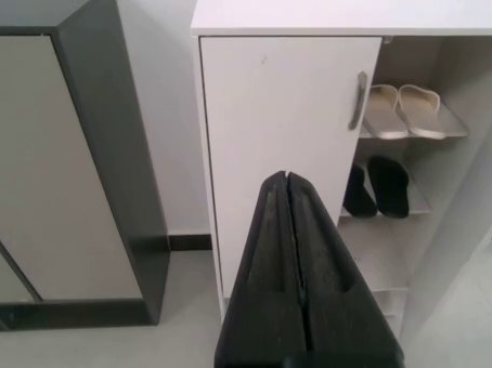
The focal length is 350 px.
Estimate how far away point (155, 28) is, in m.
0.722
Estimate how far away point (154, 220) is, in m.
0.968
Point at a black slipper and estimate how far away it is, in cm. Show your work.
Position in the image: (387, 173)
Opposite edges: (373, 187), (406, 187)
Apparent span = 406 - 373 = 33 px
Physical span: about 7.9 cm
Depth = focal length * physical span / apparent span = 350 * 7.9 / 33 = 83.8 cm
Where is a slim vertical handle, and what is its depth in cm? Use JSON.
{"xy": [361, 75], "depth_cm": 51.5}
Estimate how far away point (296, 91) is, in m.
0.529
